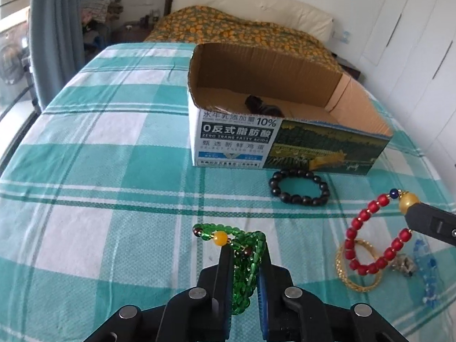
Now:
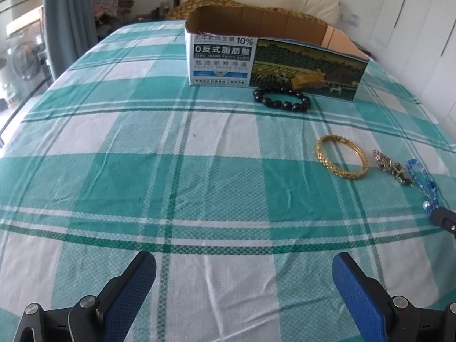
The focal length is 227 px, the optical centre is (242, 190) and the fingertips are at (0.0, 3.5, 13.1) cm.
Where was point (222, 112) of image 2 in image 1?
[237, 217]
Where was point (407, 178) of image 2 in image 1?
[413, 271]
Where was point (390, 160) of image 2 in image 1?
[400, 256]
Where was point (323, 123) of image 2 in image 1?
[341, 219]
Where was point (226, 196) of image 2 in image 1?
[254, 339]
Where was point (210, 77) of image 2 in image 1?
[219, 158]
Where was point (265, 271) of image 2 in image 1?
out of view
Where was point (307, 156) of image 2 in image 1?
[328, 273]
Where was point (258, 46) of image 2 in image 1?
[281, 129]
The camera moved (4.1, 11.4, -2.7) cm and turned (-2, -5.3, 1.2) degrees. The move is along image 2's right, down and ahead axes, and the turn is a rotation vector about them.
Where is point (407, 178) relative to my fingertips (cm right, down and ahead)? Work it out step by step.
Match in image 1: (413, 271)
Lens distortion: too large to triangulate
Depth by eye ≈ 23.2 cm
Right of the camera ≈ 20.8 cm
Down from the camera ≈ -1.6 cm
From the fingertips = (right, down, depth) - fingertips = (20.8, -1.6, 23.2) - (0.0, 3.5, 13.1) = (20.8, -5.1, 10.1) cm
Would closing now pinch that exact spot? no
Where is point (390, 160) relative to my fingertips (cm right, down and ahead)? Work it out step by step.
Match in image 1: (400, 256)
Lens distortion: too large to triangulate
Depth by eye ≈ 24.3 cm
Right of the camera ≈ 18.9 cm
Down from the camera ≈ -3.9 cm
From the fingertips = (right, down, depth) - fingertips = (18.9, -3.9, 24.3) - (0.0, 3.5, 13.1) = (18.9, -7.4, 11.2) cm
Would closing now pinch that exact spot? no
